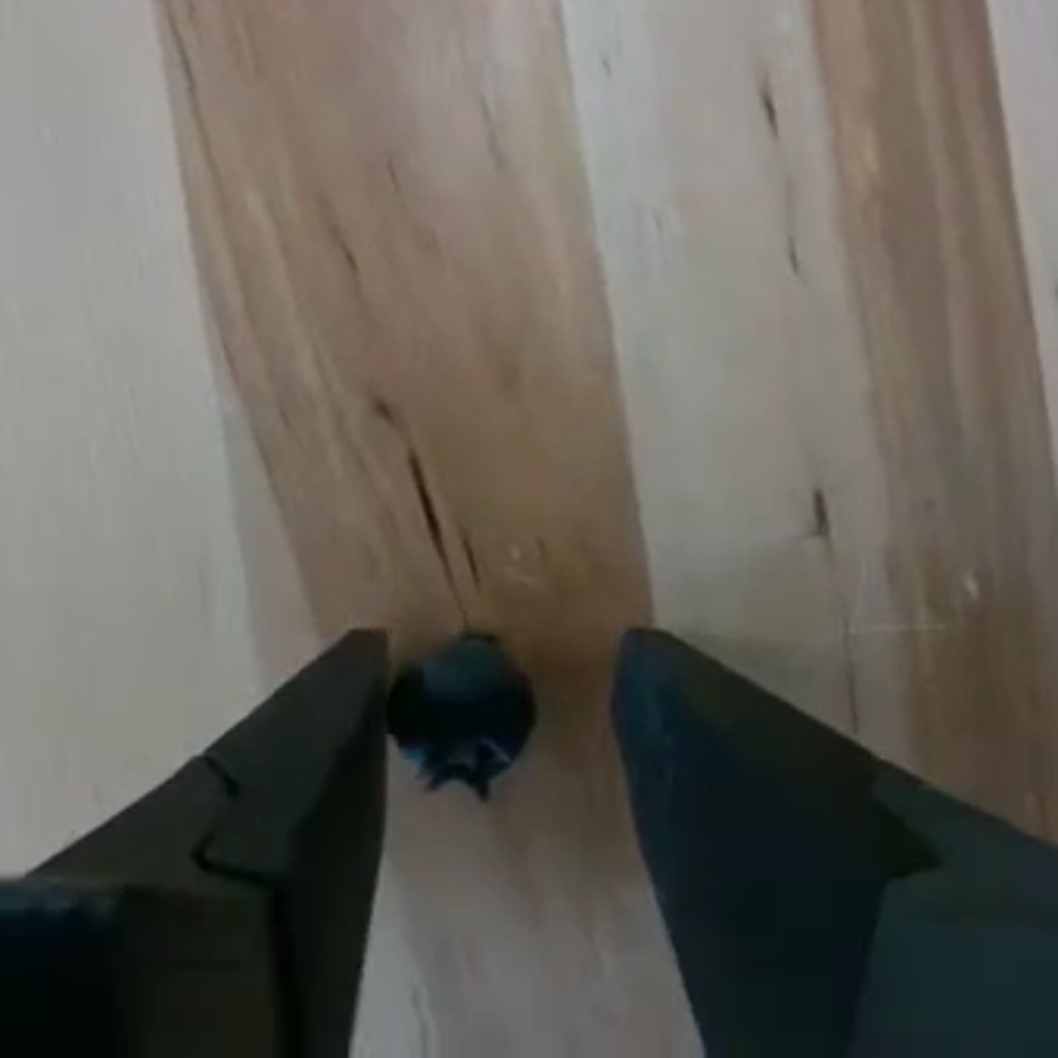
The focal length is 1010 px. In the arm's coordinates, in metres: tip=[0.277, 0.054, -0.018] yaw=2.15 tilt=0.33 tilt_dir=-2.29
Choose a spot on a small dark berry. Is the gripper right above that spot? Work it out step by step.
Small dark berry: pixel (462, 711)
Going straight down, the gripper lands at: (525, 684)
Gap right in the image ≈ -0.006 m
Gap up in the image ≈ -0.001 m
Image right, in the arm's axes = (cos(yaw), sin(yaw)) = (cos(2.15), sin(2.15)) = (-0.547, 0.837)
Image up, in the arm's axes = (-sin(yaw), cos(yaw)) = (-0.837, -0.547)
Move = gap right × image right + gap up × image up = -0.006 × (-0.547, 0.837) + (-0.001) × (-0.837, -0.547) = (0.004, -0.004) m
Goal = tip + move = (0.277, 0.054) + (0.004, -0.004) = (0.281, 0.050) m
Distance to move = √(0.004² + (-0.004)²) = 0.006 m
Lined up (within 0.02 m)? 0.006 < 0.02, so yes
